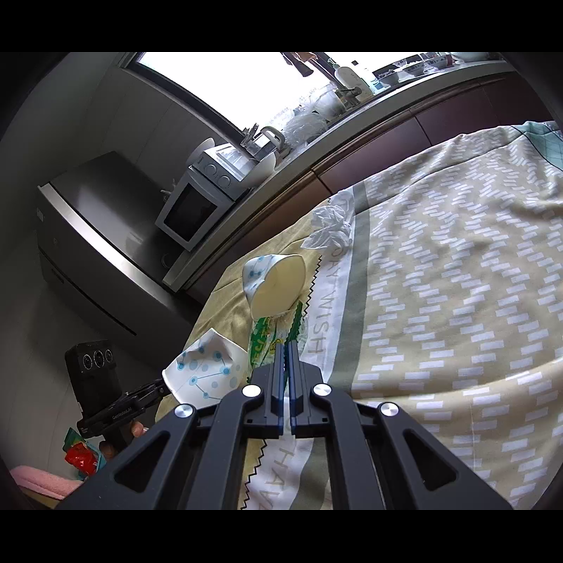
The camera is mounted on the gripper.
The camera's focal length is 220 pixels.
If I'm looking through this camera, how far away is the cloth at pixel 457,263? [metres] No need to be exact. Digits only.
0.12
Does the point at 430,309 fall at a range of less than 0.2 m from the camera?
Yes.
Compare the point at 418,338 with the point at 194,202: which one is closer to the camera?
point at 418,338
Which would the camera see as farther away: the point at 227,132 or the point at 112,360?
point at 227,132
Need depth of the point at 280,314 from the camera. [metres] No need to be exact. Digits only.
0.25
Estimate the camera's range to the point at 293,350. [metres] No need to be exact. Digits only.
0.11
